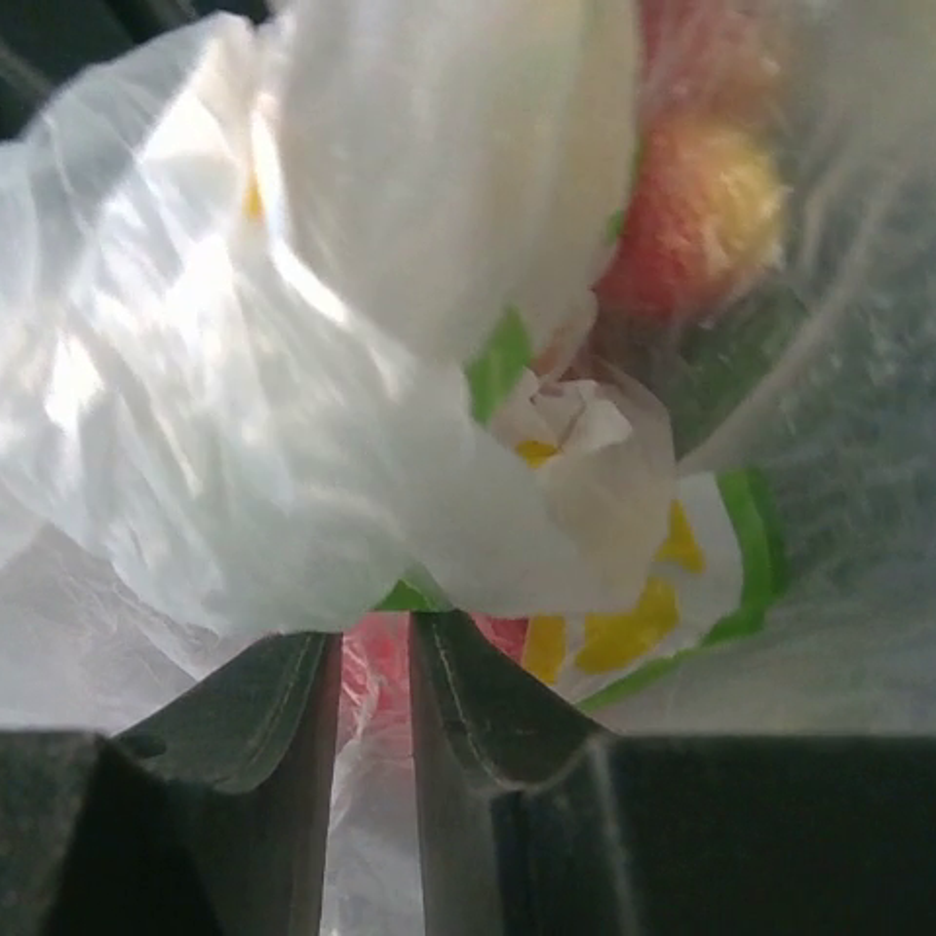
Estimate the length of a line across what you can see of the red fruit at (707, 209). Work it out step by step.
True size ≈ 3.8 cm
Edges: (671, 320), (735, 127)
Apparent size = √((735 − 671)² + (320 − 127)²) = 203 px
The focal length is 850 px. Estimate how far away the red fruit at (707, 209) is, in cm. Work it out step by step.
Distance from the camera = focal length × true size / apparent size = 850 × 3.8 / 203 = 15.9 cm
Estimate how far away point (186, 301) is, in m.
0.10
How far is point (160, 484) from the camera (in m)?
0.10
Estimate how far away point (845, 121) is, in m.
0.16
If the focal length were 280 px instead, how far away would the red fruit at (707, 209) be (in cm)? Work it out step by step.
Distance from the camera = focal length × true size / apparent size = 280 × 3.8 / 203 = 5.2 cm
